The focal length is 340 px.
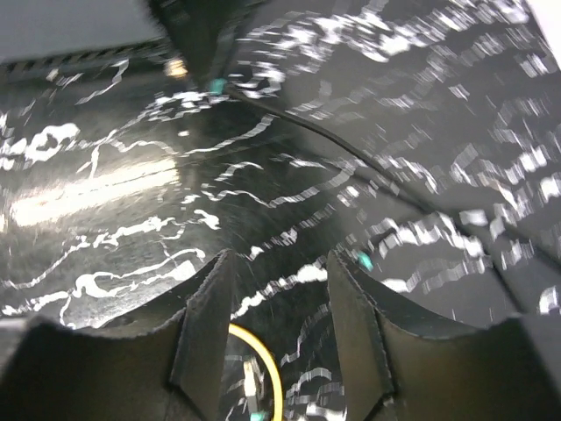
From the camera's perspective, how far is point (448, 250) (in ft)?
1.059

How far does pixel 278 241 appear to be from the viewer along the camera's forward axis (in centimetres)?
30.2

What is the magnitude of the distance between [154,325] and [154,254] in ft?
0.750

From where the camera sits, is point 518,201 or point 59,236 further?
point 518,201

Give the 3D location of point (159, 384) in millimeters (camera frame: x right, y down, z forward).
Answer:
(-22, 31, 61)

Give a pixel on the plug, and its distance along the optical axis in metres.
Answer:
[252,386], 0.275 metres

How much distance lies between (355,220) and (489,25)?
27.5 centimetres

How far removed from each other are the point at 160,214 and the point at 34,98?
0.492 ft

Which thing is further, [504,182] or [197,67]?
[504,182]

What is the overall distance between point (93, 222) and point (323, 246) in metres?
0.197

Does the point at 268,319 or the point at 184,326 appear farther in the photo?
the point at 268,319

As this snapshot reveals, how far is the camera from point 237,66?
1.069ft

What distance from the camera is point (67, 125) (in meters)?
0.295

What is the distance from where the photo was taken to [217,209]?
30.0 cm

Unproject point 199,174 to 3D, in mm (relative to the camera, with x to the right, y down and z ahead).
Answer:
(-75, -35, 303)

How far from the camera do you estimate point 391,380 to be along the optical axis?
0.062m

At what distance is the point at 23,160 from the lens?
28.5 cm

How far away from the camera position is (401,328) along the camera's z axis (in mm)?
68
